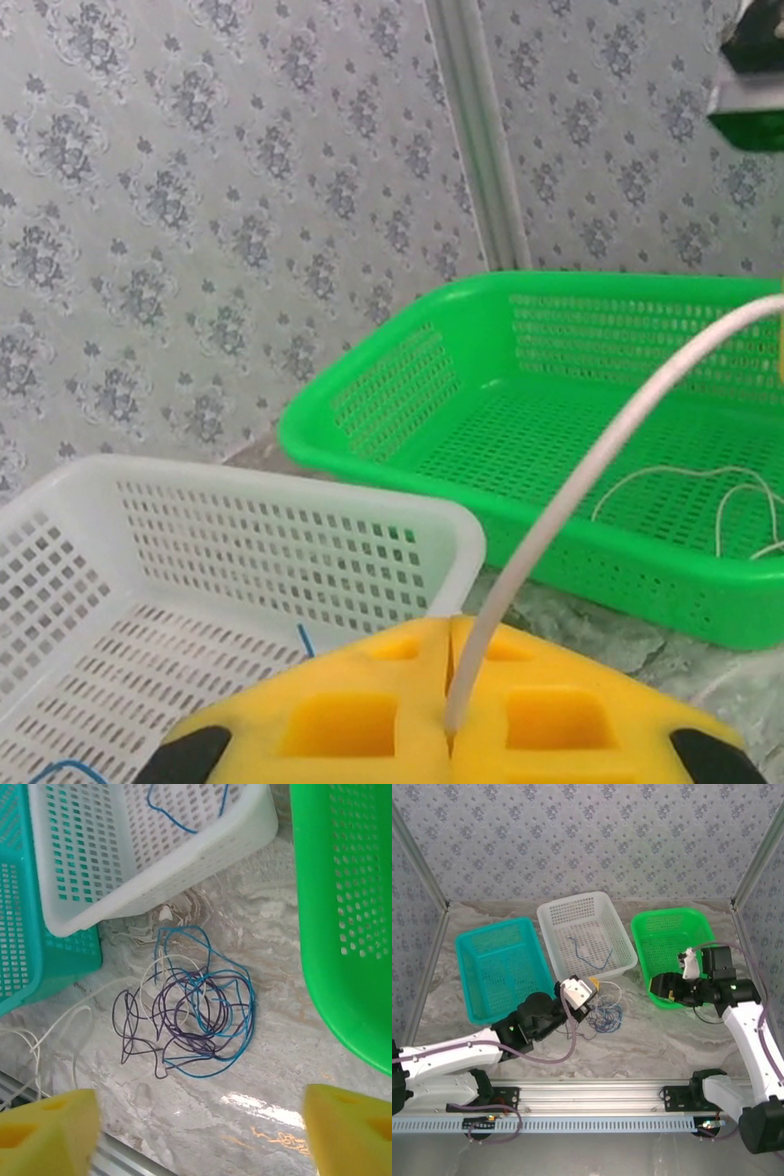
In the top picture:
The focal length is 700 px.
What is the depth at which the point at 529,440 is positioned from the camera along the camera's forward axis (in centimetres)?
54.7

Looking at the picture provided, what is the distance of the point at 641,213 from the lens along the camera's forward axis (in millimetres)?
729

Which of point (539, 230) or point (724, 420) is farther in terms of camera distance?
point (539, 230)

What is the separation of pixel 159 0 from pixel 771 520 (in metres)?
0.598

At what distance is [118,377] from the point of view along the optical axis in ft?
2.024

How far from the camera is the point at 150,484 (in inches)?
18.94

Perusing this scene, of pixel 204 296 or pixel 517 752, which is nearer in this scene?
pixel 517 752

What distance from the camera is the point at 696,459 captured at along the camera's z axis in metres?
0.471

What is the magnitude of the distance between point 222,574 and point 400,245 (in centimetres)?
44.6

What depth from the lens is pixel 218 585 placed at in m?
0.480

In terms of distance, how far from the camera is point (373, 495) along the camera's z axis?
377mm

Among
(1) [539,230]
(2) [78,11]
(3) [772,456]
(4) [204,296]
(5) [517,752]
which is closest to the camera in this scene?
(5) [517,752]

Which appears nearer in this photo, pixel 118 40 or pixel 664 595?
pixel 664 595

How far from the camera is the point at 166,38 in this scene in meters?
0.585

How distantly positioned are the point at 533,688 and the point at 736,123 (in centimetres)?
22.8

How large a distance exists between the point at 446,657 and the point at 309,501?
12.95 inches

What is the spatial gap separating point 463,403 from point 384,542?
0.251 meters

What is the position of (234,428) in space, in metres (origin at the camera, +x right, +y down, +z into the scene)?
(-0.153, 0.037, 0.700)

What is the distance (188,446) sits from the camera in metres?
0.672

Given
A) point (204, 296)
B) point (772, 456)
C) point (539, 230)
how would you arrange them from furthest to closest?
point (539, 230), point (204, 296), point (772, 456)

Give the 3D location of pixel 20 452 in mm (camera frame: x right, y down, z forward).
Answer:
(-296, 49, 578)

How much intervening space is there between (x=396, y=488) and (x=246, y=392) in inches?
13.45

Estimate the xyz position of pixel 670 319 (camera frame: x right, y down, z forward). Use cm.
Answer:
(20.8, -5.4, 50.9)
